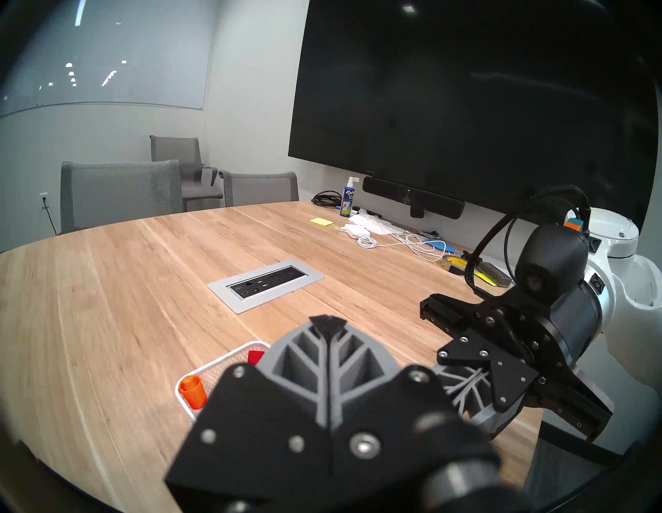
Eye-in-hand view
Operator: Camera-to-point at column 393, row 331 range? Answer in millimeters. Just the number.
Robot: 480
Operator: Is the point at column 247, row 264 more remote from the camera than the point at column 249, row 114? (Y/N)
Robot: N
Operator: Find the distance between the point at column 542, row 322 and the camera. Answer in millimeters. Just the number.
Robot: 121
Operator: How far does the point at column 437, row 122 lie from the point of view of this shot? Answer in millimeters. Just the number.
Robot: 935
